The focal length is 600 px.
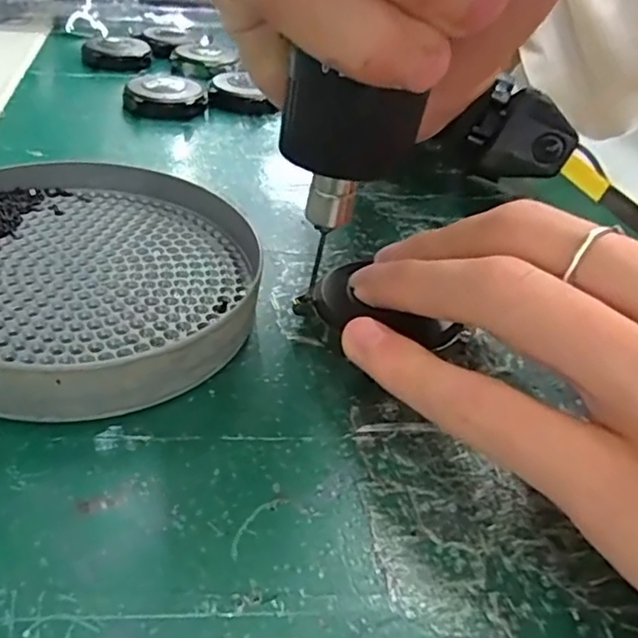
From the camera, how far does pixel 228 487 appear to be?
136 millimetres

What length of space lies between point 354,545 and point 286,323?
0.08m

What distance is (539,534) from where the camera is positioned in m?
0.14

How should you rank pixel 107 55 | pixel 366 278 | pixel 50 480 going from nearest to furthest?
pixel 50 480 < pixel 366 278 < pixel 107 55

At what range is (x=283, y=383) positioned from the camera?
168mm

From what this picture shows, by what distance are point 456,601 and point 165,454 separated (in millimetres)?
69

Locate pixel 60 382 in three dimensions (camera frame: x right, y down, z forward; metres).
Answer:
(-0.060, 0.015, 0.130)

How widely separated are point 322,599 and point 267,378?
6.5cm

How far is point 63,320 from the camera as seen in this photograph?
0.517 feet

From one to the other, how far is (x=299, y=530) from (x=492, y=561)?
41 mm

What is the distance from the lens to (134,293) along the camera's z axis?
0.17m

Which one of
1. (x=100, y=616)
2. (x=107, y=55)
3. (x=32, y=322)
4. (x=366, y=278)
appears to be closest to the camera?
(x=100, y=616)

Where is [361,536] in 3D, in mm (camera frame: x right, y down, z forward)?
(8, 48, 133)

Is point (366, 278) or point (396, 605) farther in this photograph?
point (366, 278)

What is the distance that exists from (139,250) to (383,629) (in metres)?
0.13

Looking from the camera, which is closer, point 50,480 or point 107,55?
point 50,480

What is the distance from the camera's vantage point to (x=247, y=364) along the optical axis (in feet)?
0.56

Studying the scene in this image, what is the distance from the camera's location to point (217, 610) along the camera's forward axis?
0.368 feet

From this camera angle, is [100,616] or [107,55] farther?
[107,55]

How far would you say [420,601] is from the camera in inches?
4.87

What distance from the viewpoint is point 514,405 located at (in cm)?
13.7

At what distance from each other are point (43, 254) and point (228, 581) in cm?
12.1

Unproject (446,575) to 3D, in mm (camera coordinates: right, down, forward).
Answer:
(25, 54, 130)
